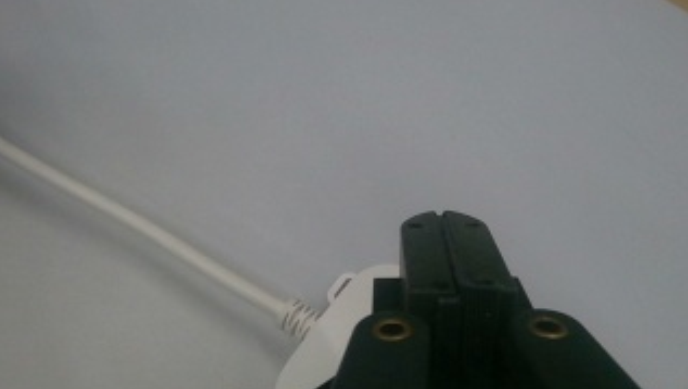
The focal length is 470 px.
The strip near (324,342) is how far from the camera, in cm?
Approximately 15.1 centimeters.
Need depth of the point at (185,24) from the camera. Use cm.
Approximately 30.9 centimeters.
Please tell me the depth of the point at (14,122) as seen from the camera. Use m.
Approximately 0.260 meters.
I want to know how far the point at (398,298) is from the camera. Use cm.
Approximately 8.1 centimeters.
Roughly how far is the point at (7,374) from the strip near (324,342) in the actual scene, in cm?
Approximately 12.1 centimeters.
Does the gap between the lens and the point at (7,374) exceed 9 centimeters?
Yes.
